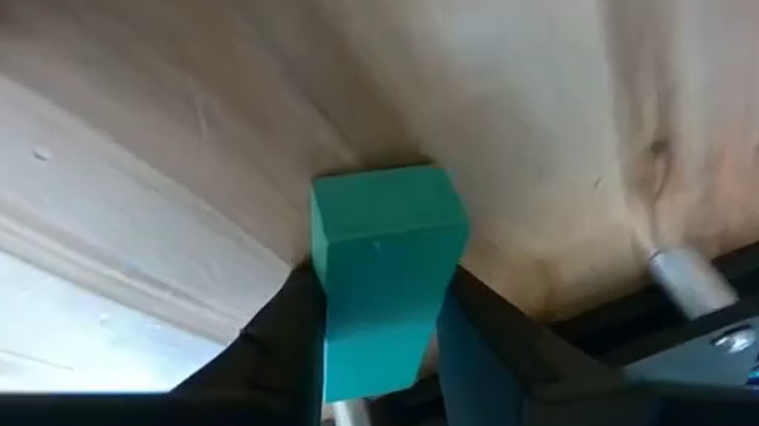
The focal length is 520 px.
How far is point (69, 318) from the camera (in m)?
0.098
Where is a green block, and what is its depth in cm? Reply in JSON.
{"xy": [390, 229], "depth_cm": 7.8}
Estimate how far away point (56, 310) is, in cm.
9.6
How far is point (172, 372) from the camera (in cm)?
12.5
